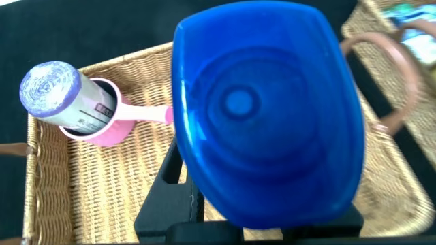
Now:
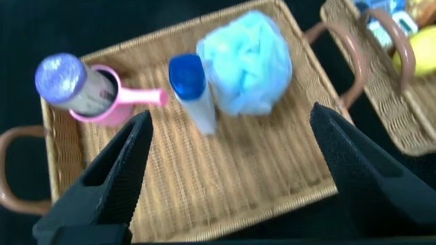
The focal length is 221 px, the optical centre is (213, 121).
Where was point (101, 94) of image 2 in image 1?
[98, 108]
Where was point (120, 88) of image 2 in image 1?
[120, 103]
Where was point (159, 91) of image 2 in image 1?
[164, 108]
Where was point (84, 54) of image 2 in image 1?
[84, 66]
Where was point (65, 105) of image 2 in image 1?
[53, 119]
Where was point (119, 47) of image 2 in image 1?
[123, 58]
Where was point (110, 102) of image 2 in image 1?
[107, 118]
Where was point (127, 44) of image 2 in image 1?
[131, 56]
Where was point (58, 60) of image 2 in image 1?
[50, 66]
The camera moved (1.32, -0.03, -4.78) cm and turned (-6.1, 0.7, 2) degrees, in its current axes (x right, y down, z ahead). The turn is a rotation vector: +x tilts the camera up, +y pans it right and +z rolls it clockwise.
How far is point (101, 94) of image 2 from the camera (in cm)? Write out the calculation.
Same point in image 1: (98, 108)
Lens distortion: small
Without the rotation = (98, 108) rotated by (6.1, -0.7, -2) degrees = (92, 88)
Shift in x = 92 − 101 = -9 px, too small to triangulate
Depth by eye ≈ 30.5 cm
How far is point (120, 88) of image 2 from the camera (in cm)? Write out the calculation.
Same point in image 1: (120, 103)
Lens distortion: small
Without the rotation = (120, 103) rotated by (6.1, -0.7, -2) degrees = (114, 82)
Shift in x = 114 − 120 = -6 px, too small to triangulate
Depth by eye ≈ 32.3 cm
